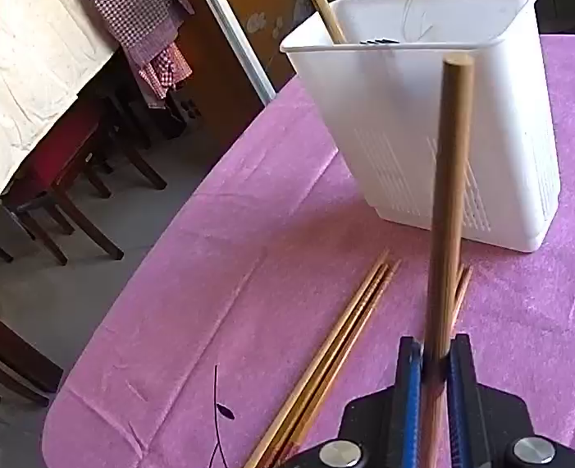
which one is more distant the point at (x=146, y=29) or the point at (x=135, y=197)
That's the point at (x=135, y=197).
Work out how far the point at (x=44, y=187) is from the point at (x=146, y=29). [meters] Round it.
About 0.8 metres, straight-line.
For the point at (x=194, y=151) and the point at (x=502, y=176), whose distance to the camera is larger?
The point at (x=194, y=151) is further.
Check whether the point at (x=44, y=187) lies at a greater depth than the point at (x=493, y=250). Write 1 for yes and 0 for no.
1
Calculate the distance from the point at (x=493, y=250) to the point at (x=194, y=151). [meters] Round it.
roughly 2.1 metres
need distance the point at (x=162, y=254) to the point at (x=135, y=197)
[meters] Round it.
I get 1.9 metres.
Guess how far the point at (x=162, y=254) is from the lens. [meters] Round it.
About 0.5 metres.
